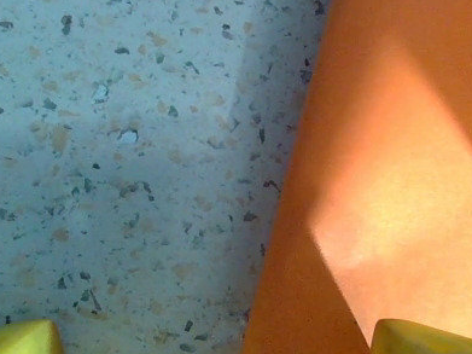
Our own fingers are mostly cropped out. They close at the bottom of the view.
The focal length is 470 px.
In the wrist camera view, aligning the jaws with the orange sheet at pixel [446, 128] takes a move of 5 centimetres right and 3 centimetres up.
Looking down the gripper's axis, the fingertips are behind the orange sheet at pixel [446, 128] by 3 centimetres.
